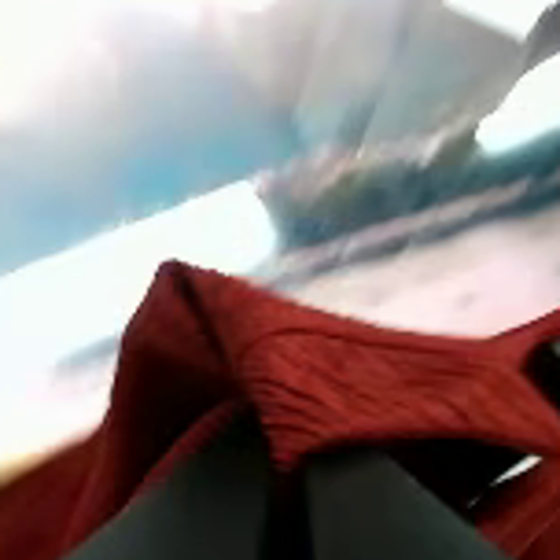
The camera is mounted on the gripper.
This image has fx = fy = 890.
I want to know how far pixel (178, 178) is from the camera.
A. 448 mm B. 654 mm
B
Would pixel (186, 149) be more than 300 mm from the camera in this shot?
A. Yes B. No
A
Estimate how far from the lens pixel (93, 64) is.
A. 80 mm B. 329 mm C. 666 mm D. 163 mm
C
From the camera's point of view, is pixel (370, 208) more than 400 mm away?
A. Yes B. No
A
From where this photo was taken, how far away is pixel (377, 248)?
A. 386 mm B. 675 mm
B
